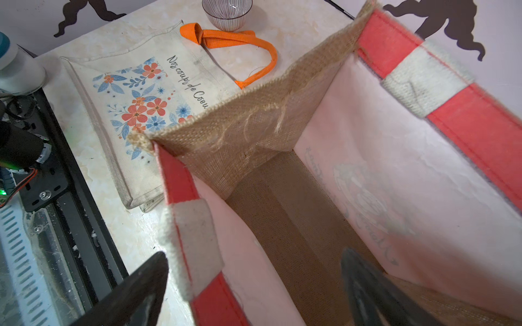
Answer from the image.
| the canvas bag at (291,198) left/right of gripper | right |
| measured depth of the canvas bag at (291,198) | 0.32 m |
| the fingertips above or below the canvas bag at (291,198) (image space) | below |
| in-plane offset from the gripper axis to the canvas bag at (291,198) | 0.06 m right / 0.12 m down |
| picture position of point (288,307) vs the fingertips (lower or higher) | lower |
